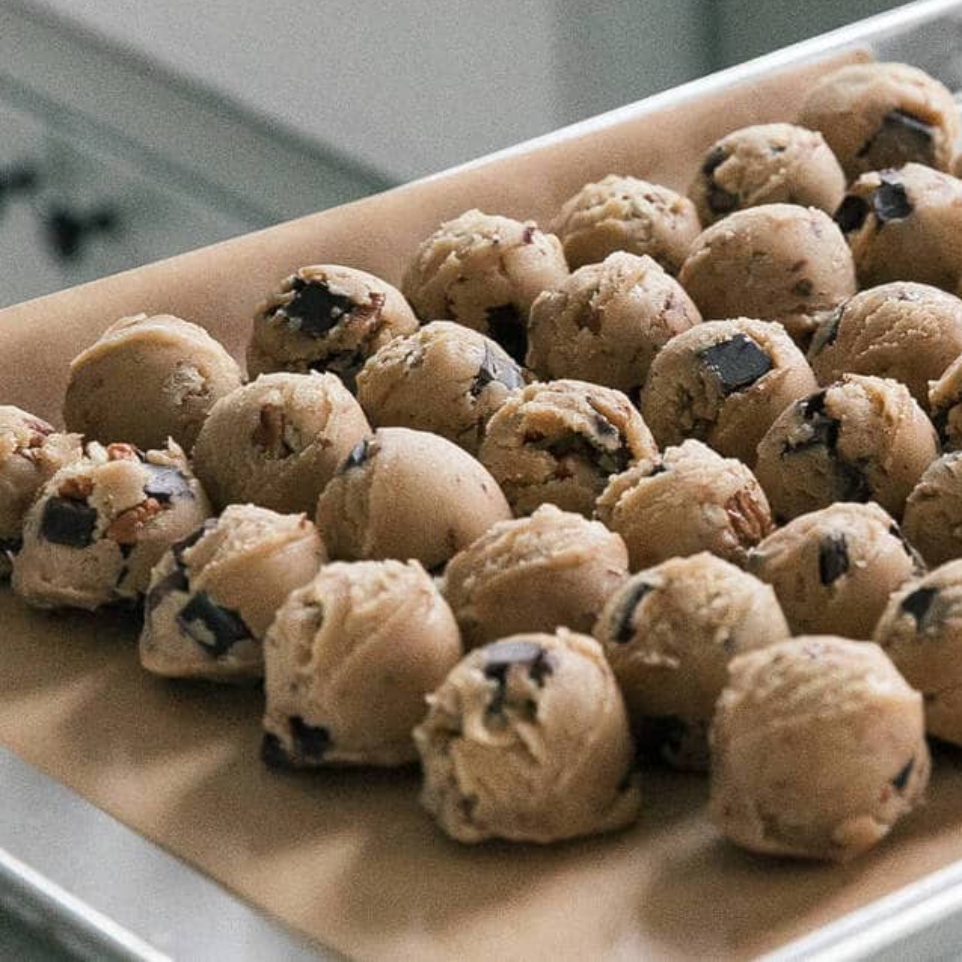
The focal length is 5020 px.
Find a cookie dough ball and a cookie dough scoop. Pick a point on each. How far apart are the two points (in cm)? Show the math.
Cookie dough ball: at (816, 750), depth ≈ 94.6 cm
Cookie dough scoop: at (528, 744), depth ≈ 95.7 cm
Gap in the image plane ≈ 5.5 cm
Depth gap = 95.7 − 94.6 = 1.1 cm
Distance = √(gap in the image plane² + depth gap²) = √(5.5² + 1.1²) = 5.6 cm
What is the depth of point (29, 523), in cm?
105.1
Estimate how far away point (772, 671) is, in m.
0.964
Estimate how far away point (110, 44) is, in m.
1.713
